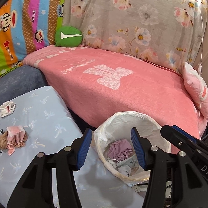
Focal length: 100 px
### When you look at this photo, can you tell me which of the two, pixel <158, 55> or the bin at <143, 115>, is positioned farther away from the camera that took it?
pixel <158, 55>

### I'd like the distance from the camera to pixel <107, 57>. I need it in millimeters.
approx. 735 millimeters

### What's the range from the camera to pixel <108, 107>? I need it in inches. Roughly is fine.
approx. 16 inches

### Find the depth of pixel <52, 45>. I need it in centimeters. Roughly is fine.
approx. 91 centimeters

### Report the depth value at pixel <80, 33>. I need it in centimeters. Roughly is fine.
approx. 96 centimeters

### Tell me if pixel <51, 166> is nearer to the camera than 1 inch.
no

